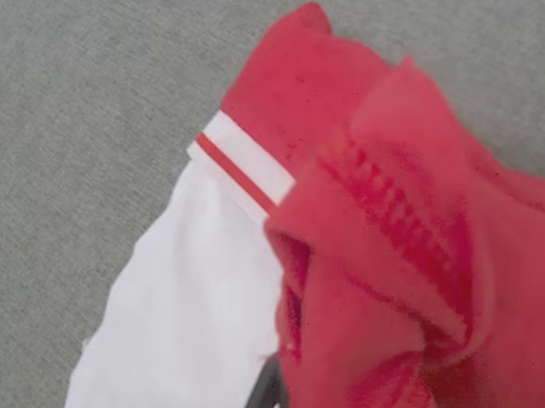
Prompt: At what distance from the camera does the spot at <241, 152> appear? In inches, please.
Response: 7.3 inches

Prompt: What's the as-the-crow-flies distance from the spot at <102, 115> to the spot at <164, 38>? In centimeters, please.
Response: 4.0 centimeters

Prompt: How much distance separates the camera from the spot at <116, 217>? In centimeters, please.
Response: 22.5 centimeters

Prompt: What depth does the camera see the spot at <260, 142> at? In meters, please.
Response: 0.186 meters

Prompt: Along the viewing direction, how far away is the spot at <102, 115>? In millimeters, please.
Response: 244 millimeters

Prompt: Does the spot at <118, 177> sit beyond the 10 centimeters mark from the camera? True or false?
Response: true

